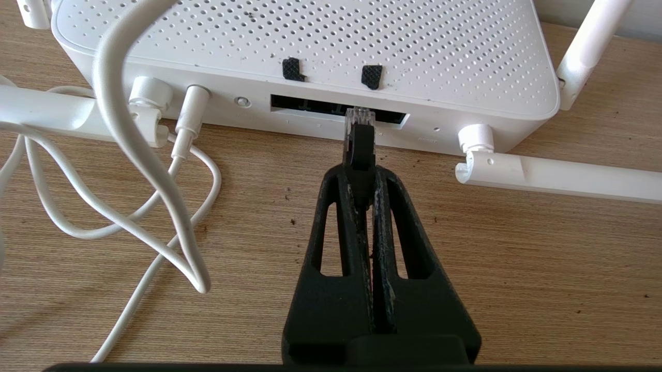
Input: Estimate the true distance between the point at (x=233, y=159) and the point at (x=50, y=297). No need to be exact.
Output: A string stretched from the point at (x=233, y=159) to the point at (x=50, y=297) would measure 3 in.
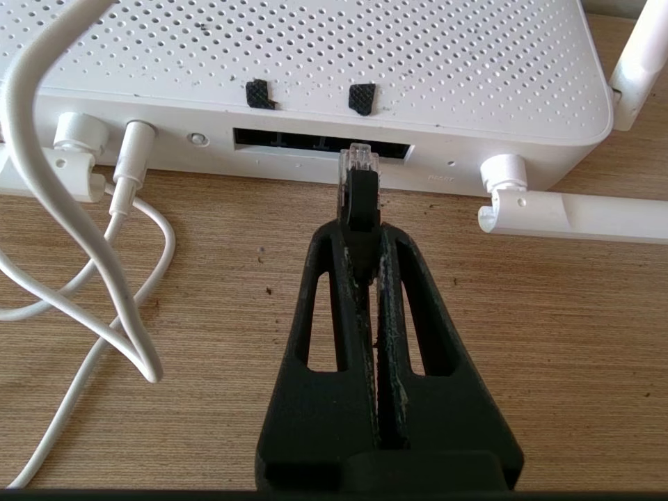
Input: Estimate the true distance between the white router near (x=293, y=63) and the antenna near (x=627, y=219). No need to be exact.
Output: A string stretched from the white router near (x=293, y=63) to the antenna near (x=627, y=219) would measure 4 in.
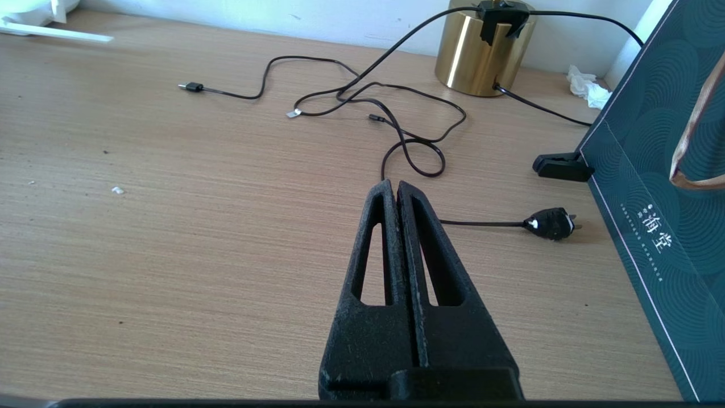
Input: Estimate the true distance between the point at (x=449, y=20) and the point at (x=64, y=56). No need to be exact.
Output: A string stretched from the point at (x=449, y=20) to the point at (x=64, y=56) would measure 21 in.
